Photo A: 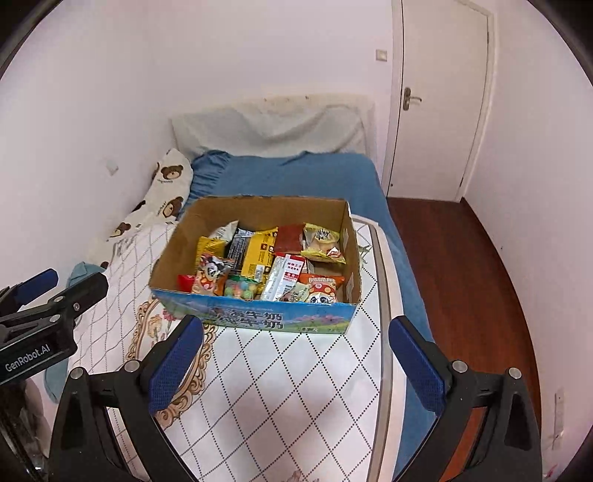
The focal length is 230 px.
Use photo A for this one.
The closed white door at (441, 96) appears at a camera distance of 1.080 meters.
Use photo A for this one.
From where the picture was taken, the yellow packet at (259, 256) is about 0.425 meters away.
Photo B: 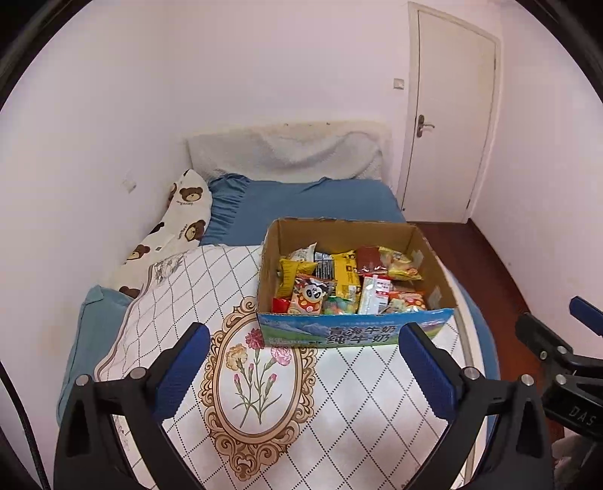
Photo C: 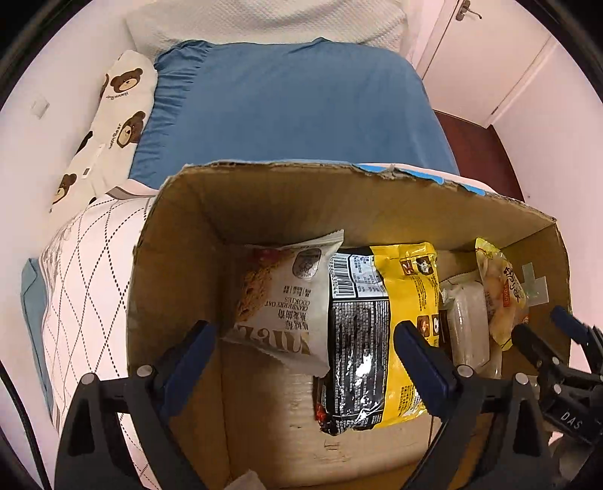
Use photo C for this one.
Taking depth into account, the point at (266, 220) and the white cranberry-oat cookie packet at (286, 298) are 0.047 meters apart.
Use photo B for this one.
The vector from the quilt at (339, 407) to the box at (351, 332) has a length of 0.123 meters.
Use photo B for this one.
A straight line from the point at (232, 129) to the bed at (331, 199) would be 0.836 meters long.
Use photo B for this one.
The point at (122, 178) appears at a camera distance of 0.848 meters.
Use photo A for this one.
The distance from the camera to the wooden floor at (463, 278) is 1.217 meters.
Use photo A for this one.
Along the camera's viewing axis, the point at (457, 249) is 1.382 meters out.
